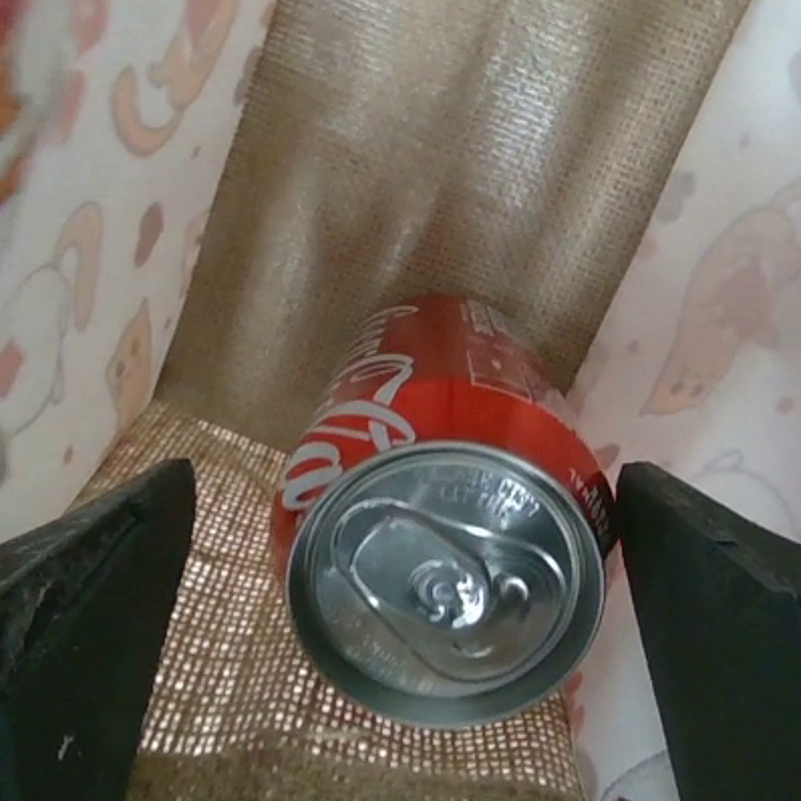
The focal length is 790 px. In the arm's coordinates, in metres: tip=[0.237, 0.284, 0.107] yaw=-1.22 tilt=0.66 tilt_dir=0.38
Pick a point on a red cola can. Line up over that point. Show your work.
Red cola can: pixel (449, 536)
Going straight down, the gripper lands at: (406, 471)
Offset right in the image ~ 0.008 m
Offset up in the image ~ -0.004 m
Image right, in the arm's axes = (cos(yaw), sin(yaw)) = (cos(-1.22), sin(-1.22)) = (0.344, -0.939)
Image up, in the arm's axes = (-sin(yaw), cos(yaw)) = (0.939, 0.344)
Move = offset right * image right + offset up * image up = 0.008 * (0.344, -0.939) + (-0.004) * (0.939, 0.344) = (-0.001, -0.009) m
Target = tip + move = (0.237, 0.284) + (-0.001, -0.009) = (0.236, 0.275) m
Length of the move = sqrt((-0.001)**2 + (-0.009)**2) = 0.009 m
Lined up already (within 0.02 m)? 0.009 < 0.02, so yes
